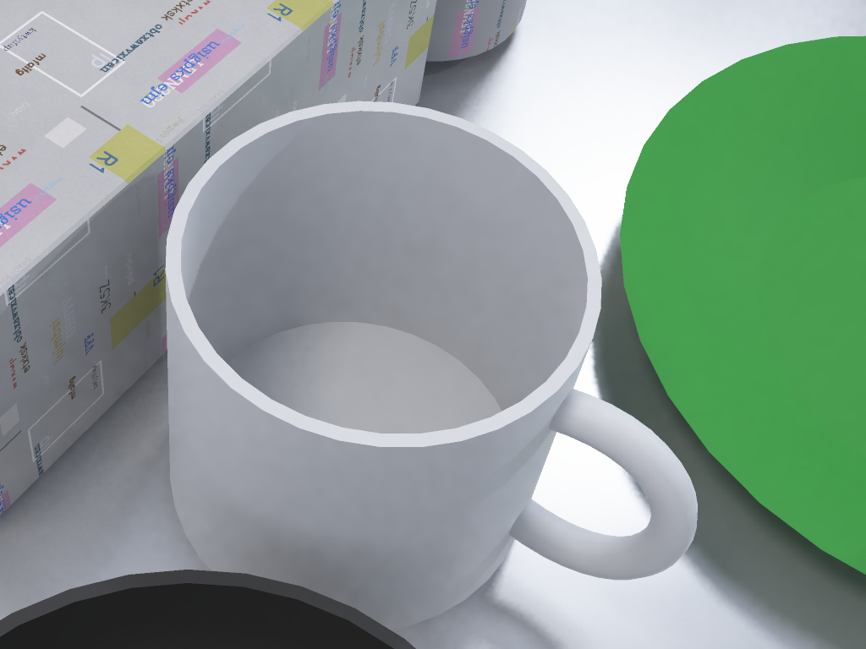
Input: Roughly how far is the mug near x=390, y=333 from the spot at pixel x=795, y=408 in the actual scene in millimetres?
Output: Roughly 110 millimeters.
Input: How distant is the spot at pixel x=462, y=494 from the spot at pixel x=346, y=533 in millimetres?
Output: Roughly 26 millimeters.
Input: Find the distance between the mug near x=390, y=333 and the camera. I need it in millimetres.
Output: Roughly 392 millimeters.
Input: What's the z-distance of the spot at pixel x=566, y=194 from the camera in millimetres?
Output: Roughly 320 millimeters.
